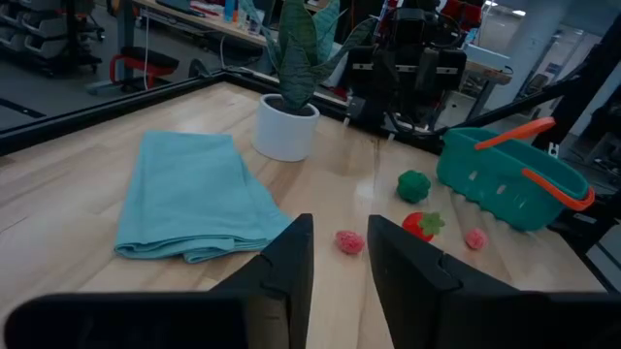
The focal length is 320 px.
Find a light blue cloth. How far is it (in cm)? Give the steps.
Pixel: (201, 213)
Opposite edges: (127, 194), (273, 202)
Apparent span = √((273 − 127)² + (202 − 194)²) = 146 px
True span ≈ 14.9 cm
Depth = focal length × true span ÷ apparent span = 320 × 14.9 ÷ 146 = 32.7 cm
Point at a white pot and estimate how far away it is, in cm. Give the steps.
Pixel: (283, 137)
Opposite edges: (256, 122), (314, 135)
Apparent span = √((314 − 256)² + (135 − 122)²) = 59 px
True span ≈ 8.9 cm
Depth = focal length × true span ÷ apparent span = 320 × 8.9 ÷ 59 = 48.3 cm
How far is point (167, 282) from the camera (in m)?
0.248
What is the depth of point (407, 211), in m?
0.453
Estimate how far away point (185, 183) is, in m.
0.344
